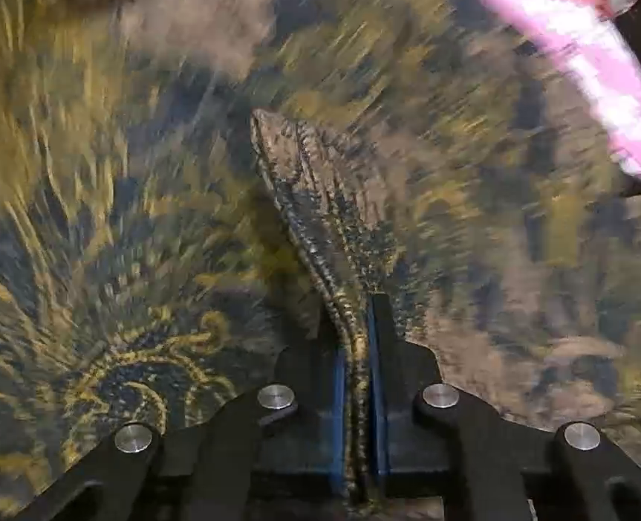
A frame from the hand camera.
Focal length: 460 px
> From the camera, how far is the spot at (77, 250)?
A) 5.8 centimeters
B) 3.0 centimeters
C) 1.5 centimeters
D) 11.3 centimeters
D
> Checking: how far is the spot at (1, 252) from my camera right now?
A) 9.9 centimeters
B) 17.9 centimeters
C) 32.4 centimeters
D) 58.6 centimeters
A
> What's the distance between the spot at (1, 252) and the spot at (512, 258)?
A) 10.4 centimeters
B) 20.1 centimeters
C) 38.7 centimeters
B
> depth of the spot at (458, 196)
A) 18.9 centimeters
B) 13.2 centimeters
A
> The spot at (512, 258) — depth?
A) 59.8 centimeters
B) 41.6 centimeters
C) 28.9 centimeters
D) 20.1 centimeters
D
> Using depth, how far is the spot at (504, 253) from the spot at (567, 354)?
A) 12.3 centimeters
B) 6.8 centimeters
B
